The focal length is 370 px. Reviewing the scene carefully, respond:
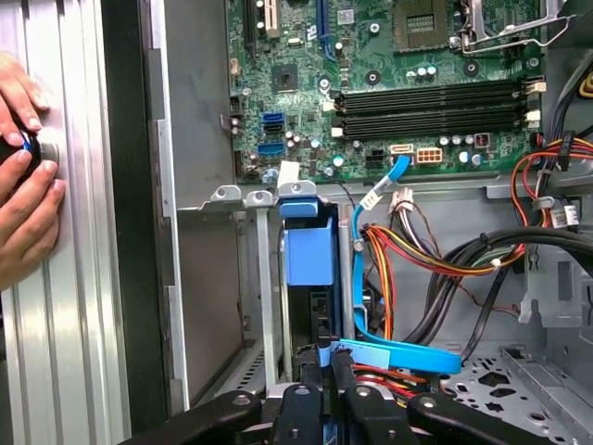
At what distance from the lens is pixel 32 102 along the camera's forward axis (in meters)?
0.354

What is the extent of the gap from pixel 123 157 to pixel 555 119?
295mm

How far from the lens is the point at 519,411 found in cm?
22.0

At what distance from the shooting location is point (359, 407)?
0.101 metres

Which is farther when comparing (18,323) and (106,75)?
(18,323)

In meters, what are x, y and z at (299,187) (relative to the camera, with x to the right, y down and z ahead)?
(0.002, -0.018, 0.169)

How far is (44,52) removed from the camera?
0.363 metres

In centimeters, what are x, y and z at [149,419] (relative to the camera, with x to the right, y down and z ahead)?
(-6.8, 9.0, 16.9)

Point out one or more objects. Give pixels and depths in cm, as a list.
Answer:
- blue-framed flat disk (308, 255): 17.0 cm

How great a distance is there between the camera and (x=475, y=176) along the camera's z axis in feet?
0.973

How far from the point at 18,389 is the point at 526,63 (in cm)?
56.7

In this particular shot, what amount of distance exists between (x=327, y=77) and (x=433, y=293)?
19.0 centimetres

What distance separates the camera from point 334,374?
13.5 centimetres

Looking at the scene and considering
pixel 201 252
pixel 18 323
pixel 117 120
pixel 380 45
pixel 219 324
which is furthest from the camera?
pixel 18 323

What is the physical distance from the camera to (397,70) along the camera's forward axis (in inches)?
11.54

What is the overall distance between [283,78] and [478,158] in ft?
0.558

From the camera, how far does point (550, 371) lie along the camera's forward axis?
270 mm

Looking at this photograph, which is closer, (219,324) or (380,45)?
(219,324)
